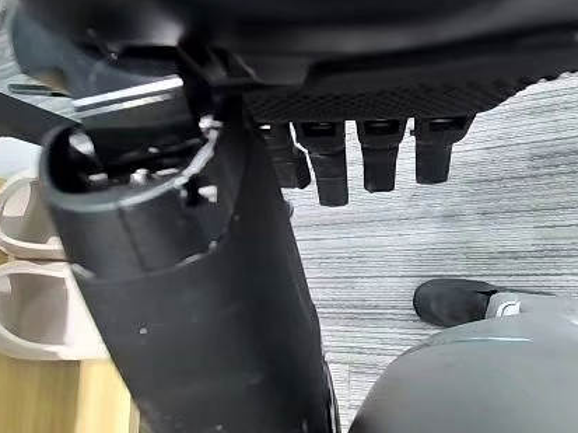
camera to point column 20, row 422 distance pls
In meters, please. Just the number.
0.500
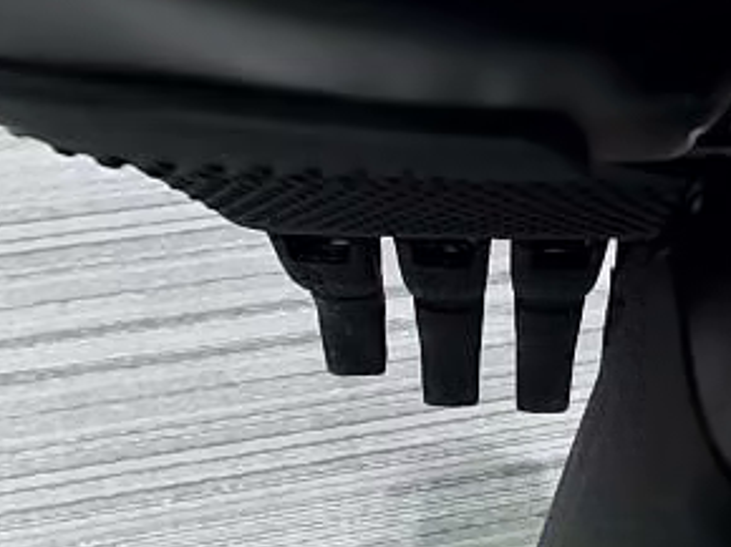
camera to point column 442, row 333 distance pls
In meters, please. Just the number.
0.166
